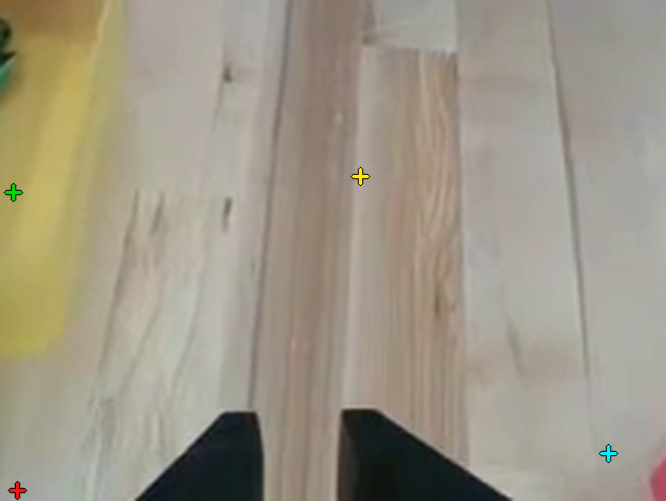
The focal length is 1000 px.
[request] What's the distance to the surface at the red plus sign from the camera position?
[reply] 12.5in.
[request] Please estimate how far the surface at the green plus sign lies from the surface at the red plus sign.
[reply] 5.0in.
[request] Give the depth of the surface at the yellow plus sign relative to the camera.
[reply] 16.4in.
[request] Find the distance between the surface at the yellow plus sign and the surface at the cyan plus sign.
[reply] 5.7in.
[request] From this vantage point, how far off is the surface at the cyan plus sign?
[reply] 13.9in.
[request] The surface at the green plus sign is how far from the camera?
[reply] 15.2in.
